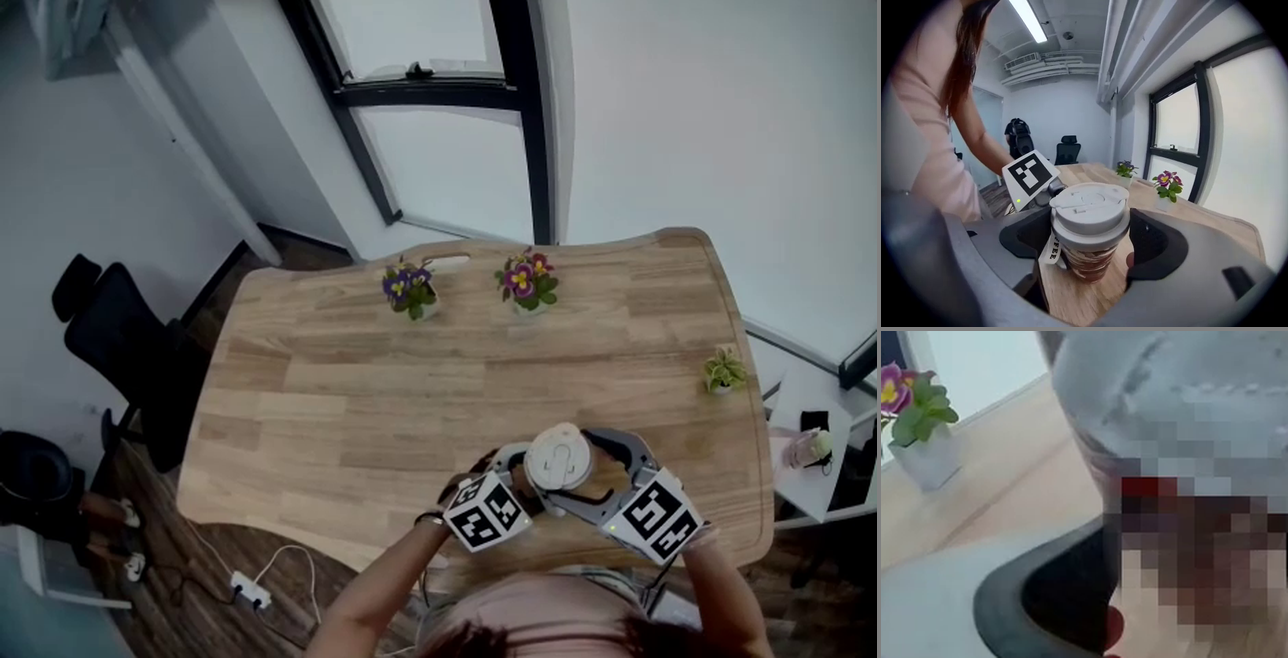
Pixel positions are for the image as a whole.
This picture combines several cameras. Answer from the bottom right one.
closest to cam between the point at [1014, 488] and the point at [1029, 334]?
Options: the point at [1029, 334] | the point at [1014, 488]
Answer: the point at [1014, 488]
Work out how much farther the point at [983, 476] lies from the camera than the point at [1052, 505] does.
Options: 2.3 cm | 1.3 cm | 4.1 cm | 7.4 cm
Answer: 7.4 cm
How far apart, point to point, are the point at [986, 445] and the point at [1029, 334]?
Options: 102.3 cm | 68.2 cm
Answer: 68.2 cm
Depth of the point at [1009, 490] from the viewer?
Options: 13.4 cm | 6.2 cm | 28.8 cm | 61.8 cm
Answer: 28.8 cm
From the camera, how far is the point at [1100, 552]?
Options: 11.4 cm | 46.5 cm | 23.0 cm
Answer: 11.4 cm
